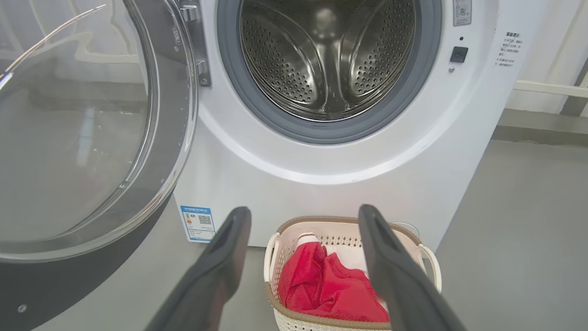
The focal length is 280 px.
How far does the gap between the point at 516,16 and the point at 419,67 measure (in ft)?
0.46

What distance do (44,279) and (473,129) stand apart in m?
0.60

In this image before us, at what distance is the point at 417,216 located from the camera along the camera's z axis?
0.56m

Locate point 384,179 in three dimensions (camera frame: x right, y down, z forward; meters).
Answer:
(0.174, 0.027, 0.521)

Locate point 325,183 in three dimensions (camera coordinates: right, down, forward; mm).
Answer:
(64, 36, 541)

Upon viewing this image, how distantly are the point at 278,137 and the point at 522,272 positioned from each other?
65.1cm

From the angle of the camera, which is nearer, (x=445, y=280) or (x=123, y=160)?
(x=123, y=160)

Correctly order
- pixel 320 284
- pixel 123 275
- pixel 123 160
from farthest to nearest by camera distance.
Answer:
pixel 123 275, pixel 320 284, pixel 123 160

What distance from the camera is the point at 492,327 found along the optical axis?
51.2 cm

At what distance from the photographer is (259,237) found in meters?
0.64

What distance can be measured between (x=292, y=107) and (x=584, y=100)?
5.466 feet

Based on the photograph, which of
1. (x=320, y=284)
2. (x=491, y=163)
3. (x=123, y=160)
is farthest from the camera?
(x=491, y=163)

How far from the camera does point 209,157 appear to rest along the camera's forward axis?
530 mm

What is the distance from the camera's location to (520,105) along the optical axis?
132.5 cm

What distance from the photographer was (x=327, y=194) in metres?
0.56

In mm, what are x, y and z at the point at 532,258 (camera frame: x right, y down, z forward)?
(596, 233, 651)

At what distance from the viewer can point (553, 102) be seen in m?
1.33

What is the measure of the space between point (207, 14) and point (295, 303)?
1.583ft

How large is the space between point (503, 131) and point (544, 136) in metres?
0.20

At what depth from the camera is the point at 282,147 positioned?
0.53 m

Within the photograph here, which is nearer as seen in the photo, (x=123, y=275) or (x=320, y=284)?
(x=320, y=284)

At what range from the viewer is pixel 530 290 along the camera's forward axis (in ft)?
1.90

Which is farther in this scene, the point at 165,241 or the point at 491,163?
the point at 491,163
